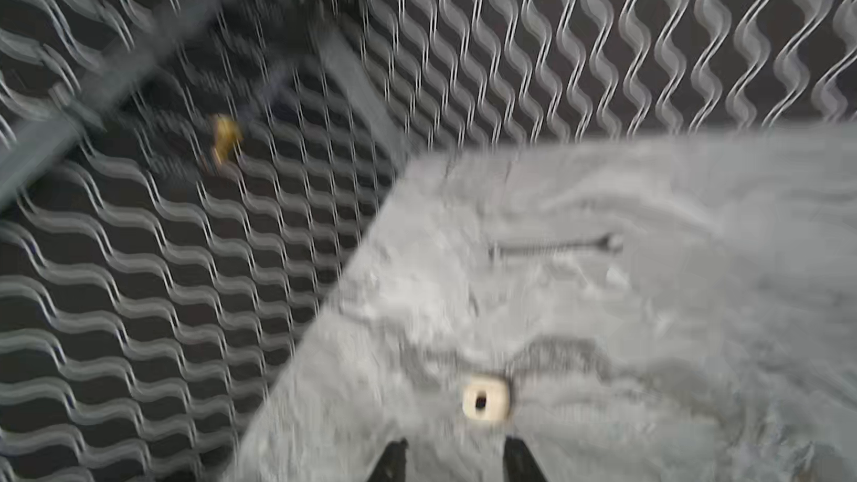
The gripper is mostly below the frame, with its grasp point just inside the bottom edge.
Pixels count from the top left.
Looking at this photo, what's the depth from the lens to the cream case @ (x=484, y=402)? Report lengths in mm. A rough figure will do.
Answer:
391 millimetres
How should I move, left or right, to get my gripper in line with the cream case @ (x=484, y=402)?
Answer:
Right
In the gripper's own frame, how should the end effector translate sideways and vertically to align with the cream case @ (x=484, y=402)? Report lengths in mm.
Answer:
37 millimetres right and 222 millimetres down
